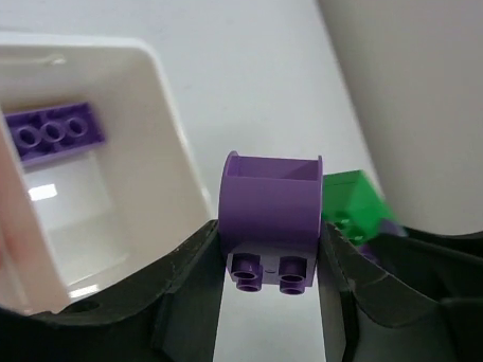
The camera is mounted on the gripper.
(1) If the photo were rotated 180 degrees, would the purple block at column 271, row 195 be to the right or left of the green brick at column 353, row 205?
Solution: Right
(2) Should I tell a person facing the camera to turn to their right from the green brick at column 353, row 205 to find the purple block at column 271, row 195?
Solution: Yes
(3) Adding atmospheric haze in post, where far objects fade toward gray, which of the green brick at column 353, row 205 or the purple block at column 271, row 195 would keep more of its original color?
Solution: The purple block
